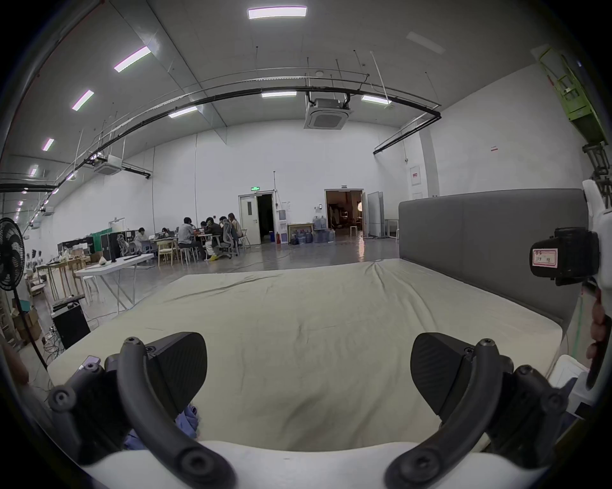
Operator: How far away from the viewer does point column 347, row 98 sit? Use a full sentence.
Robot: Measured from the camera, point column 347, row 98 is 301.5 cm away.
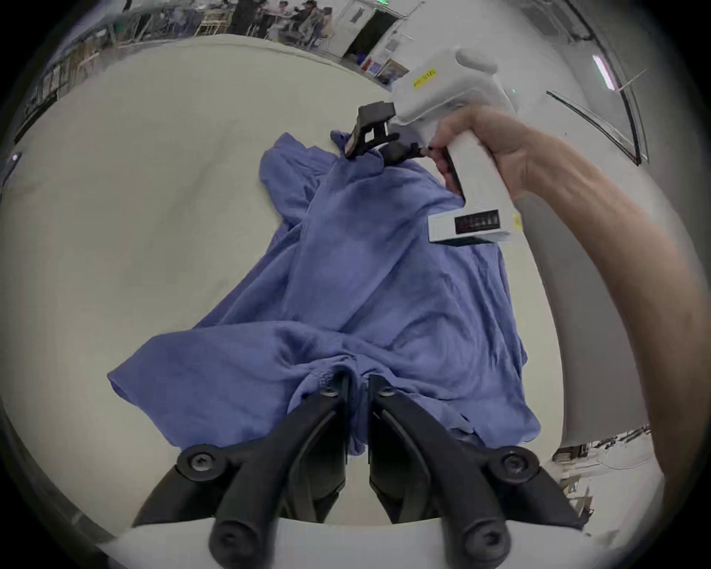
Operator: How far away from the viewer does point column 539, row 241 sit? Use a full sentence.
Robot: Measured from the camera, point column 539, row 241 is 75.8 cm away.
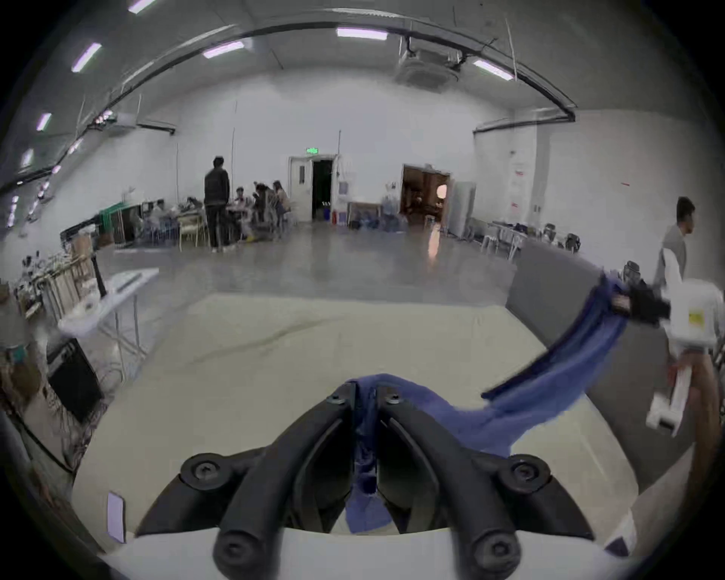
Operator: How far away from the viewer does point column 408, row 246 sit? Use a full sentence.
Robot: Measured from the camera, point column 408, row 246 is 467.6 cm away.
